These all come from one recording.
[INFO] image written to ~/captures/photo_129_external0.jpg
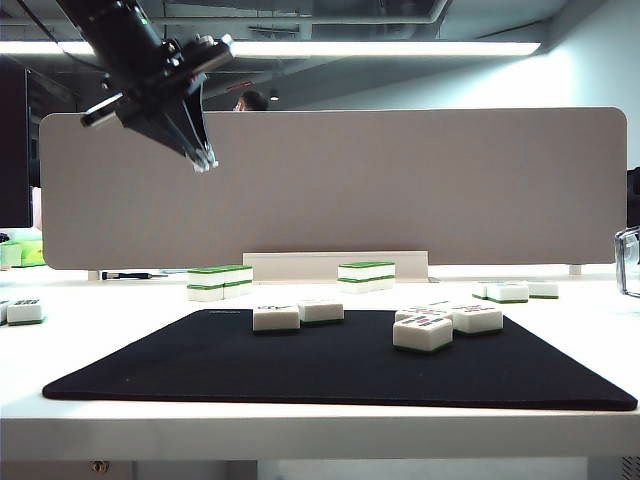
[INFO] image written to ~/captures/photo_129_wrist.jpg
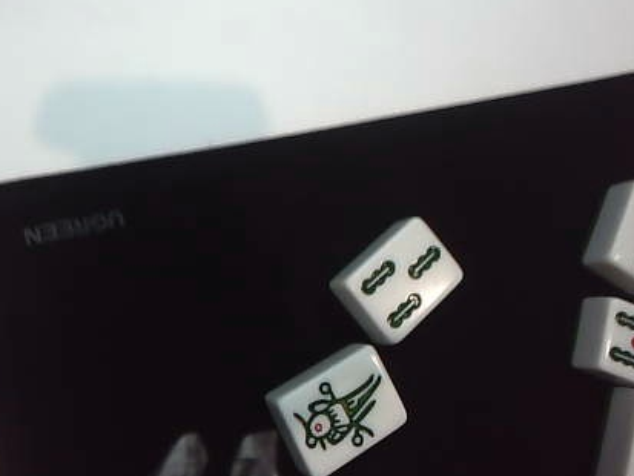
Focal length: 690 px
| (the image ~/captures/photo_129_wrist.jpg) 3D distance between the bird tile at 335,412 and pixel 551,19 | 23 cm. |
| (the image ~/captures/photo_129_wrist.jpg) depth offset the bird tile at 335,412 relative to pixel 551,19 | -10 cm. |
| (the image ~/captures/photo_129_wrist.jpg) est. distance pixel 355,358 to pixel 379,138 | 10 cm. |
